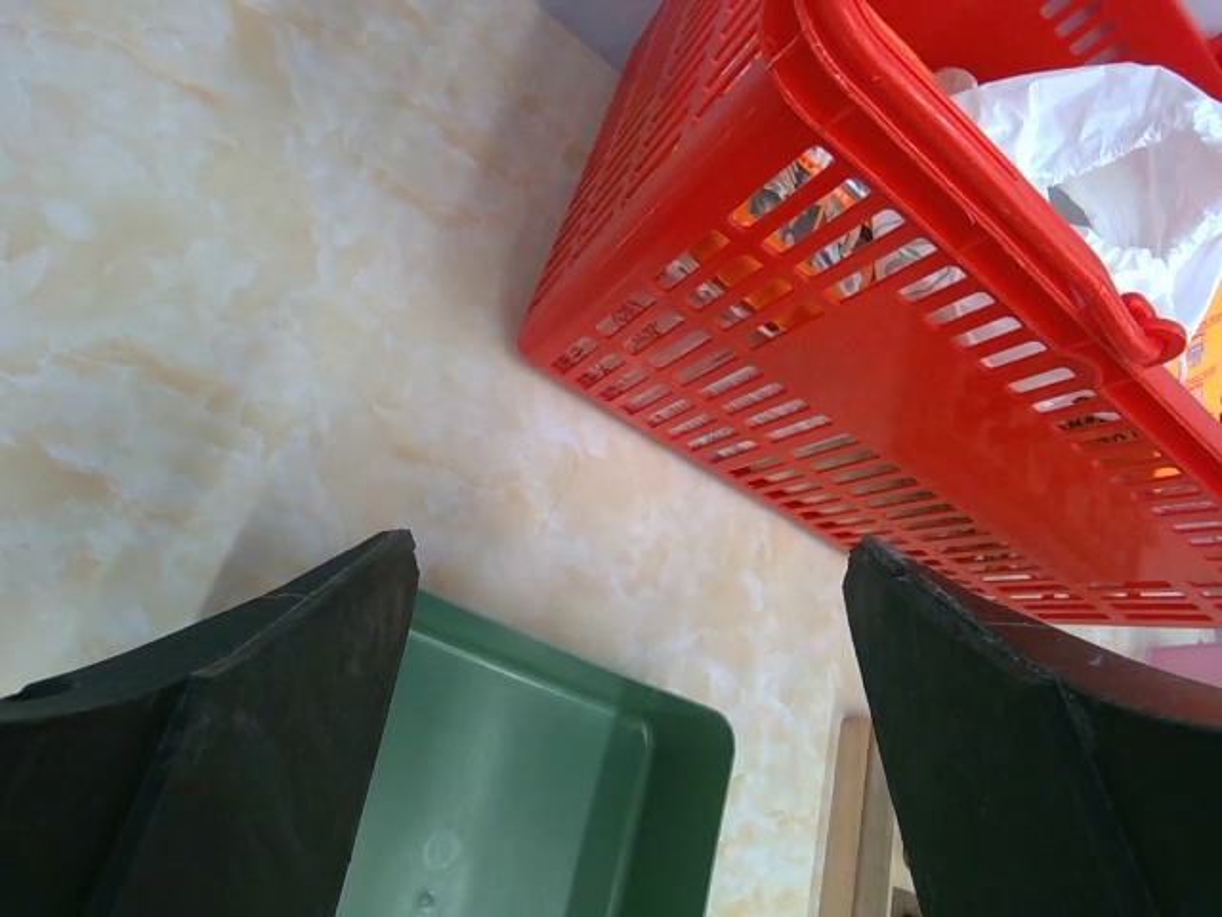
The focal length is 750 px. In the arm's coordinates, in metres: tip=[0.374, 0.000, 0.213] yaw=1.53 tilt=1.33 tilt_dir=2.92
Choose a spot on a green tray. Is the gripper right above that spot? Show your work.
Green tray: pixel (545, 784)
Where the gripper would land: (350, 661)
Error right in the image ≈ 0.092 m
Error up in the image ≈ -0.045 m
Image right, in the arm's axes = (cos(yaw), sin(yaw)) = (cos(1.53), sin(1.53)) = (0.041, 0.999)
Image up, in the arm's axes = (-sin(yaw), cos(yaw)) = (-0.999, 0.041)
Move = error right × image right + error up × image up = 0.092 × (0.041, 0.999) + (-0.045) × (-0.999, 0.041) = (0.049, 0.090) m
Goal = tip + move = (0.374, 0.000) + (0.049, 0.090) = (0.423, 0.090) m
Length of the move = √(0.049² + 0.090²) = 0.102 m
Lined up (within 0.02 m)? 0.102 ≥ 0.02, so no
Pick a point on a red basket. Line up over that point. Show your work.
Red basket: pixel (969, 405)
Where the gripper would land: (350, 661)
Error right in the image ≈ 0.177 m
Error up in the image ≈ 0.093 m
Image right, in the arm's axes = (cos(yaw), sin(yaw)) = (cos(1.53), sin(1.53)) = (0.041, 0.999)
Image up, in the arm's axes = (-sin(yaw), cos(yaw)) = (-0.999, 0.041)
Move = error right × image right + error up × image up = 0.177 × (0.041, 0.999) + 0.093 × (-0.999, 0.041) = (-0.086, 0.181) m
Goal = tip + move = (0.374, 0.000) + (-0.086, 0.181) = (0.288, 0.181) m
Length of the move = √((-0.086)² + 0.181²) = 0.200 m
Lined up to begin with (within 0.02 m)? 0.200 ≥ 0.02, so no
